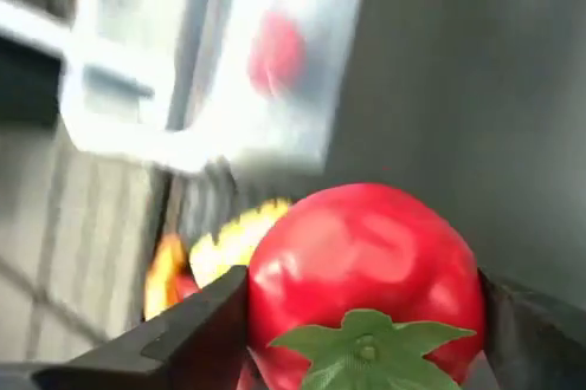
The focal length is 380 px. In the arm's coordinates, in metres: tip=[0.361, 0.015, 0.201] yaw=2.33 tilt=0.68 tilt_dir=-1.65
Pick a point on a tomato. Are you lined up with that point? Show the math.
Tomato: at (364, 311)
Where the gripper would land, going straight down: (364, 282)
Offset right in the image ≈ 0.011 m
Offset up in the image ≈ -0.005 m
Image right, in the arm's axes = (cos(yaw), sin(yaw)) = (cos(2.33), sin(2.33)) = (-0.688, 0.725)
Image up, in the arm's axes = (-sin(yaw), cos(yaw)) = (-0.725, -0.688)
Move = offset right · image right + offset up · image up = 0.011 · (-0.688, 0.725) + (-0.005) · (-0.725, -0.688) = (-0.004, 0.011) m
New position = tip + move = (0.361, 0.015) + (-0.004, 0.011) = (0.357, 0.026) m
Length of the move = √((-0.004)² + 0.011²) = 0.012 m
Lined up (within 0.02 m)? 0.012 < 0.02, so yes
